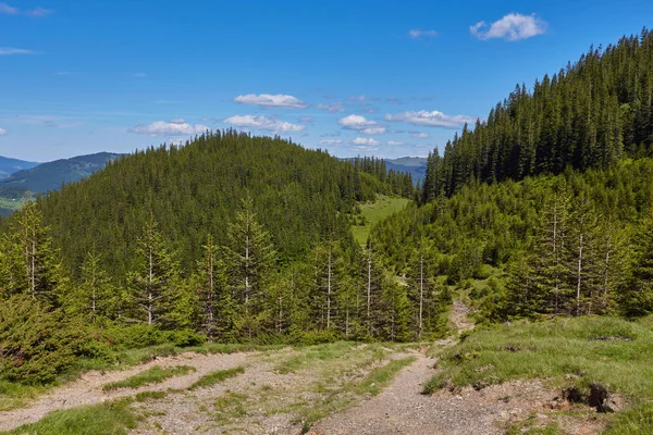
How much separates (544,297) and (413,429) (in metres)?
39.0

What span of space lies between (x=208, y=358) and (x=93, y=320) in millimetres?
38410

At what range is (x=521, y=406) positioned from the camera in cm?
1266

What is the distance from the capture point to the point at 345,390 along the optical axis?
18984 millimetres

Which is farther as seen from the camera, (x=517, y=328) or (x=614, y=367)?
(x=517, y=328)

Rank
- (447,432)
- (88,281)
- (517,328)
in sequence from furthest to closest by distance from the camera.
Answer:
(88,281)
(517,328)
(447,432)

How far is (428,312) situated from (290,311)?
23.0 metres

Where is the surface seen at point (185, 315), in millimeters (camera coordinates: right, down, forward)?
(-15773, 11023, 40844)

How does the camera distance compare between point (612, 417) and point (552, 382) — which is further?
point (552, 382)

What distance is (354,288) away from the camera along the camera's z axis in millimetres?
57969

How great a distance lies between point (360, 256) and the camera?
60.2 metres

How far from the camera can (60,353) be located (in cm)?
1783

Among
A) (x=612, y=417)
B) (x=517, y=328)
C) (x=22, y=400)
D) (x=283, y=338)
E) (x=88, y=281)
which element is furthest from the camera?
(x=88, y=281)

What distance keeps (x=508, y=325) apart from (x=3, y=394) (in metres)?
31.1

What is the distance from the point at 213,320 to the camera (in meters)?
43.4

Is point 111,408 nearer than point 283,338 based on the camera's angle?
Yes

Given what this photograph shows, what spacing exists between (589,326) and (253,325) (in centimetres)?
2807

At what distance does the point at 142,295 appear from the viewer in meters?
38.7

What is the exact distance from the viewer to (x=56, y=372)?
681 inches

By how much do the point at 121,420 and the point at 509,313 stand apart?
48.0 meters

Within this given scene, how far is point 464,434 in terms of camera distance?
11141mm

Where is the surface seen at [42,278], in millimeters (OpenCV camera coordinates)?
(-27578, 5981, 35500)

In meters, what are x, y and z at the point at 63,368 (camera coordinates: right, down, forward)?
(-13.00, 7.45, 18.05)
